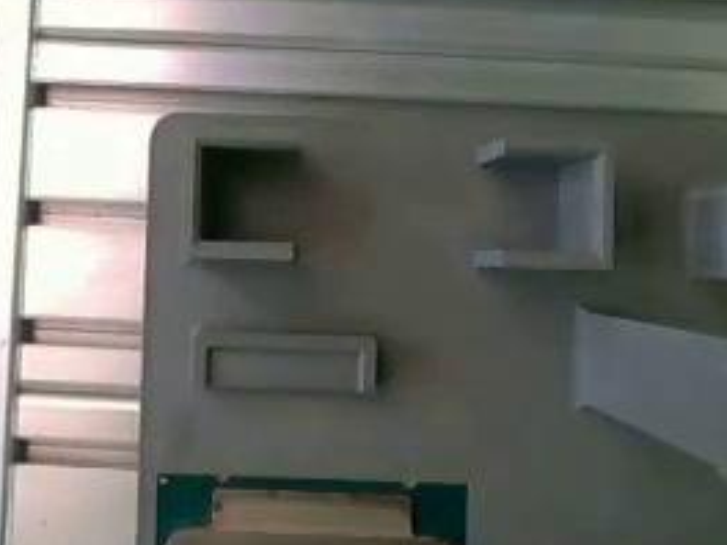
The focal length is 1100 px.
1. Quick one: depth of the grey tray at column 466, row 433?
14.4in, roughly.
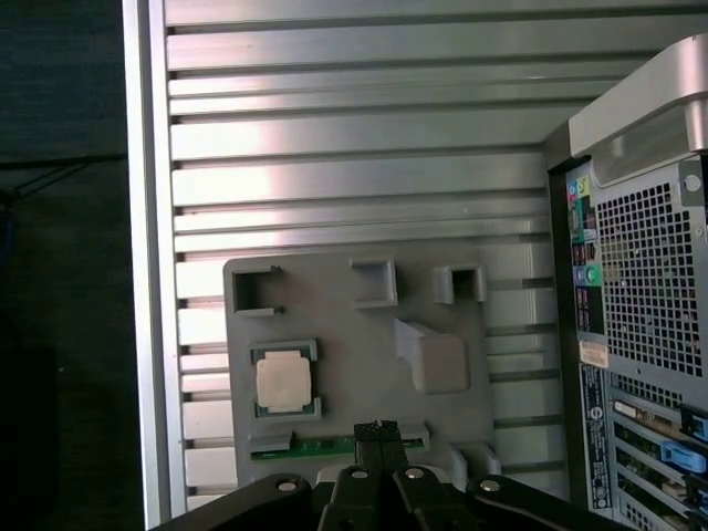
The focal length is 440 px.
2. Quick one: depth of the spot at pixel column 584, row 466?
14.2in, roughly.
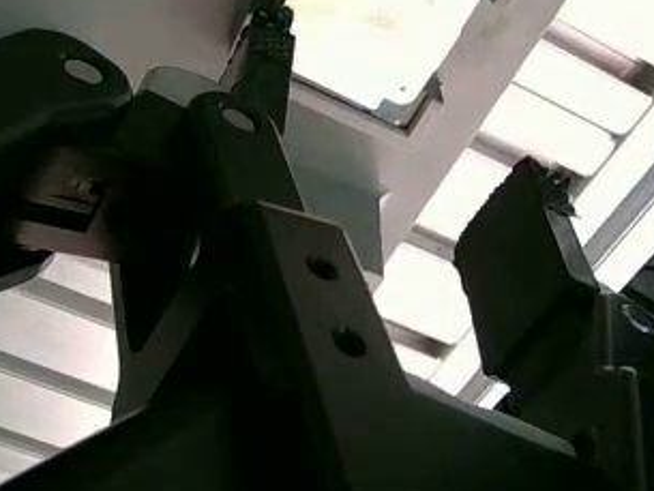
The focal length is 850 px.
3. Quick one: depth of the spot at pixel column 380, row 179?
10.2in, roughly.
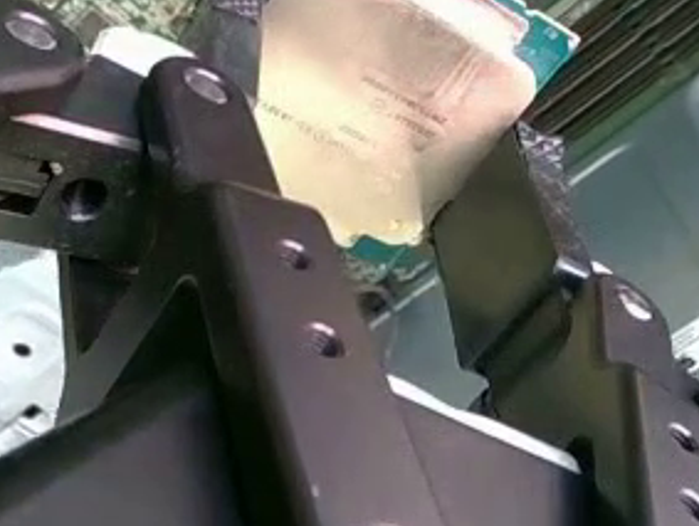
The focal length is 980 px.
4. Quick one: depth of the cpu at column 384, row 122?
5.8in, roughly.
